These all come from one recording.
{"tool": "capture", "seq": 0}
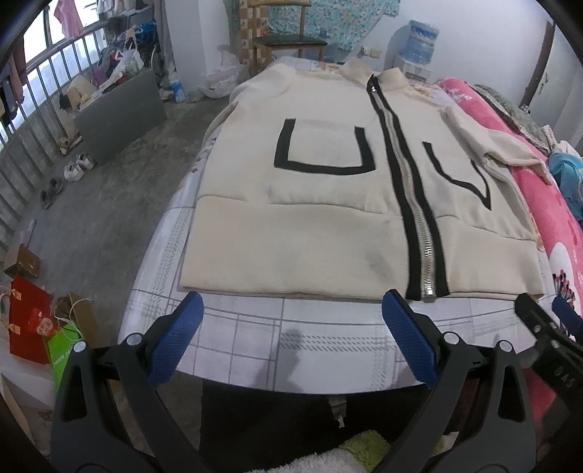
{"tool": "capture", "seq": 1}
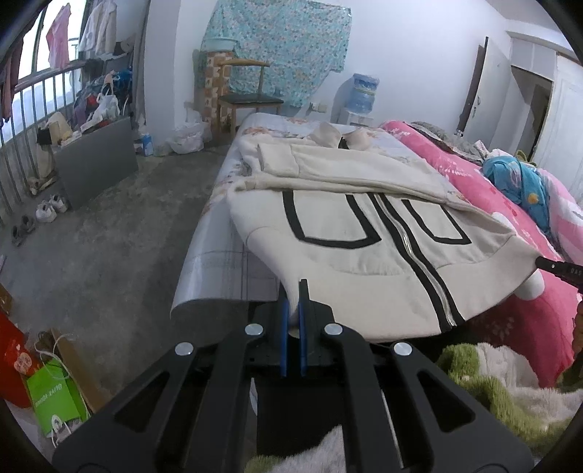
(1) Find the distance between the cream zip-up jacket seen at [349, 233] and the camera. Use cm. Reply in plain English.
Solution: Depth: 28.7cm.
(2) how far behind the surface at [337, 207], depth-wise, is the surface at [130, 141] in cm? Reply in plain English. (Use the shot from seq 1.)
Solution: Something like 75.0cm.
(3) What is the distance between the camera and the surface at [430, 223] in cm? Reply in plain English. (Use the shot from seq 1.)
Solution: Approximately 34.0cm.
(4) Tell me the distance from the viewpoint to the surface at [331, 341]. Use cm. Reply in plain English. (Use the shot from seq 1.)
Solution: About 7.2cm from the camera.
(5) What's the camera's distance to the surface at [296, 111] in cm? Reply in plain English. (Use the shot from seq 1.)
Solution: Approximately 198.1cm.
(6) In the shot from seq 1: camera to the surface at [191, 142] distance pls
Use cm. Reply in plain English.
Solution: Depth: 146.1cm.
